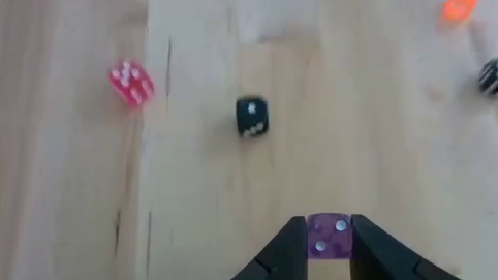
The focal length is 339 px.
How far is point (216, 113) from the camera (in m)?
0.159
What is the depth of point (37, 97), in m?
0.153
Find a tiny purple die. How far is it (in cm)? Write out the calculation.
Pixel: (328, 233)
Edge pixels: (329, 213), (329, 258)
Size in pixels = 258 - 213 = 45 px
Actual size ≈ 1.4 cm
Distance from the camera = focal length × actual size / size in pixels = 339 × 1.4 / 45 = 10.5 cm
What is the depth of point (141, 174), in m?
0.145
